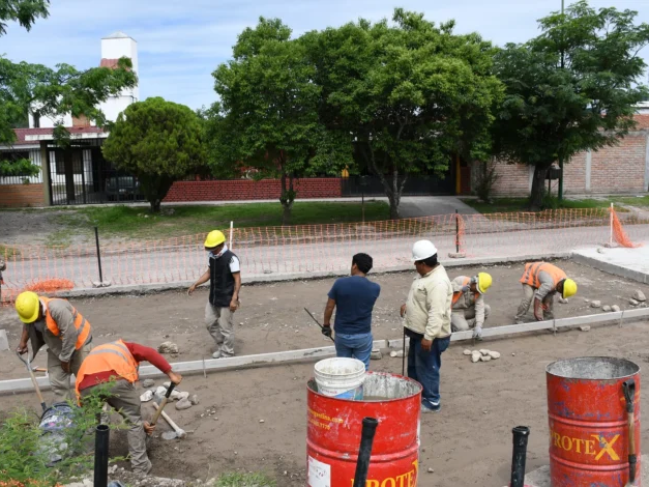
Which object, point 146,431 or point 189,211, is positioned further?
point 189,211

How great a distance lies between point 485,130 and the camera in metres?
20.2

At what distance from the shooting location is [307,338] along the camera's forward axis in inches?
367

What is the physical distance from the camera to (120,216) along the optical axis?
76.5 feet

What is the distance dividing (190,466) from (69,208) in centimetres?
2115

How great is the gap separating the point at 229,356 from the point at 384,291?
14.3 ft

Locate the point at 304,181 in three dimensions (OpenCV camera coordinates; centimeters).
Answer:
(-82, -256, 2798)

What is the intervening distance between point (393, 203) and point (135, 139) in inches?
344

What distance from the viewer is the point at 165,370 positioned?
18.3 feet

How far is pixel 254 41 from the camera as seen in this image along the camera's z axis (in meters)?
19.4

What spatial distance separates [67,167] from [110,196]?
6.72 ft

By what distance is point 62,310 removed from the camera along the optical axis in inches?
236

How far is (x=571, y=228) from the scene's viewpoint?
2010 centimetres

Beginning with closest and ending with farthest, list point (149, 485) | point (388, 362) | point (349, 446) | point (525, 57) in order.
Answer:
point (349, 446), point (149, 485), point (388, 362), point (525, 57)

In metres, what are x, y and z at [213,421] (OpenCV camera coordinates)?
(-1.08, 1.74, 6.58)

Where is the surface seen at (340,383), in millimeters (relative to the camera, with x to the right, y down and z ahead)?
(101, 908, 4352)

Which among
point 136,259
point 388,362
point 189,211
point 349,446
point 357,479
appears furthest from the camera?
point 189,211

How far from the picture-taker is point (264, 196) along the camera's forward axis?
90.2 feet

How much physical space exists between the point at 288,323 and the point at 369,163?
1171cm

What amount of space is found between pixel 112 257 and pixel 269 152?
556cm

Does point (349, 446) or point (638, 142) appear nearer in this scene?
point (349, 446)

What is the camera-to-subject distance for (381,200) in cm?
2631

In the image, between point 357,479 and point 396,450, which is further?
point 396,450
